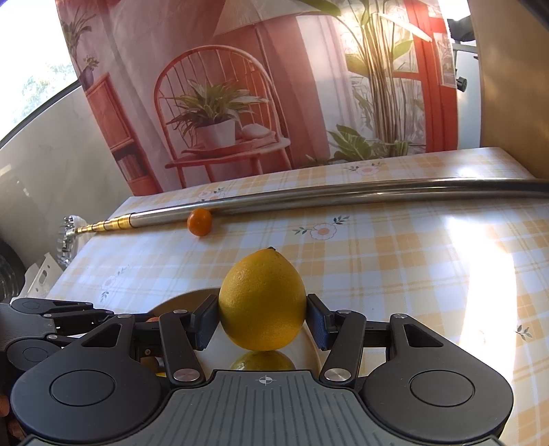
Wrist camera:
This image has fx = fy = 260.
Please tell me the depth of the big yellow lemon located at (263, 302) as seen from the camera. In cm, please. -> 11.8 cm
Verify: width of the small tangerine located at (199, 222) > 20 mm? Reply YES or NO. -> YES
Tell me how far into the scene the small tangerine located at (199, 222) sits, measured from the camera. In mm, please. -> 347 mm
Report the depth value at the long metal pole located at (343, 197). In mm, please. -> 307 mm
